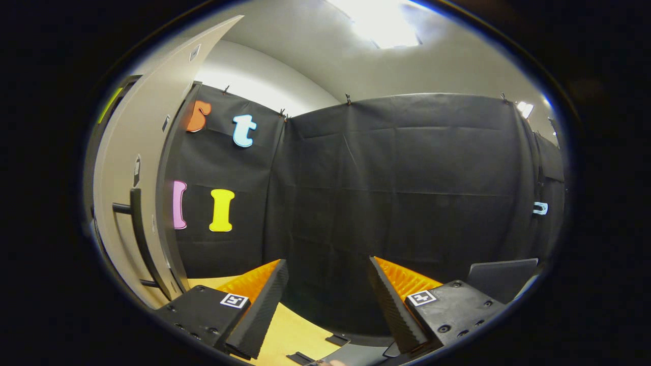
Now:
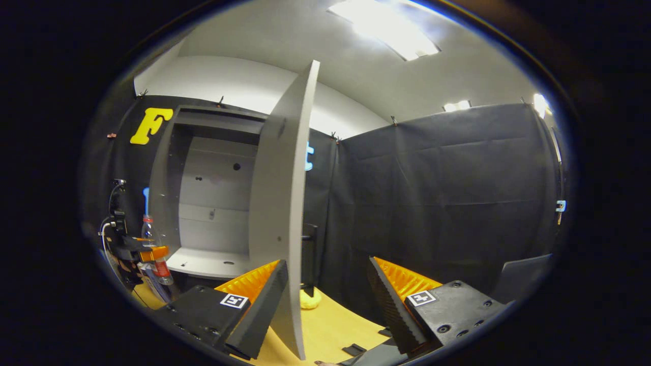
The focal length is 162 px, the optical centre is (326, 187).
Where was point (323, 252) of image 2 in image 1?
[264, 239]
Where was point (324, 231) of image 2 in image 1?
[263, 215]
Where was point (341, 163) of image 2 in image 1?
[286, 141]
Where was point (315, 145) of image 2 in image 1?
[259, 121]
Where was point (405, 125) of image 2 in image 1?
[360, 104]
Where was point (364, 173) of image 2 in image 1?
[308, 153]
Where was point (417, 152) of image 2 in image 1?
[370, 132]
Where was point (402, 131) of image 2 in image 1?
[356, 110]
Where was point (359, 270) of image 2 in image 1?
[303, 264]
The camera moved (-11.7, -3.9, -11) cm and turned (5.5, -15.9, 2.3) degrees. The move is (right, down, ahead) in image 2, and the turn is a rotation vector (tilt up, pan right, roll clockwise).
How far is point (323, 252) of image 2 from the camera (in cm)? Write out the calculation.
In image 1: (264, 239)
Lens distortion: too large to triangulate
Depth ≈ 132.7 cm
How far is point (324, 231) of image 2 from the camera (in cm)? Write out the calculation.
In image 1: (263, 215)
Lens distortion: too large to triangulate
Depth ≈ 135.4 cm
